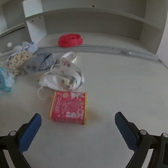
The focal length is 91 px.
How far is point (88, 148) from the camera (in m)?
0.099
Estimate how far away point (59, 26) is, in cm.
34.9
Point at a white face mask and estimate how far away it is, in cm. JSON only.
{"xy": [61, 79], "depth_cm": 14.6}
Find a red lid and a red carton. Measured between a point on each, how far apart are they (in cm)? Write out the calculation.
Red lid: pixel (70, 39), depth ≈ 24.8 cm
Red carton: pixel (69, 108), depth ≈ 11.8 cm
Offset in the image plane ≈ 17.5 cm
Depth offset = 24.8 − 11.8 = 13.0 cm
Distance = √(offset in the image plane² + depth offset²) = √(17.5² + 13.0²) = 21.8 cm
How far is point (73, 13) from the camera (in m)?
0.296
